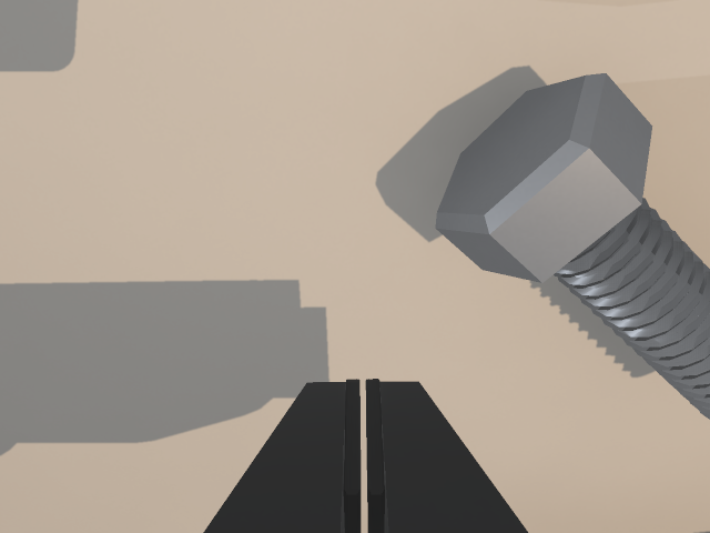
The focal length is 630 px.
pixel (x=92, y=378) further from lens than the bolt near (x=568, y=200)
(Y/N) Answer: Y
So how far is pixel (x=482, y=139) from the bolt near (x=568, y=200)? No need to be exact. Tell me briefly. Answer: About 28 millimetres apart.
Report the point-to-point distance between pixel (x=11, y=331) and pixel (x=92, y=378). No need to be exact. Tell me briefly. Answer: About 20 millimetres.
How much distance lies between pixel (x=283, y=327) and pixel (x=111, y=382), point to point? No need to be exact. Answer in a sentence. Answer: It's about 44 millimetres.
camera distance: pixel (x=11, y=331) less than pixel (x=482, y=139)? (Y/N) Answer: N
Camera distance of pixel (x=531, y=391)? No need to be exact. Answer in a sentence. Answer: I'd estimate 148 millimetres.
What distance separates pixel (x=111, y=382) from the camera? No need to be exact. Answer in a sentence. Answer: Its depth is about 148 millimetres.
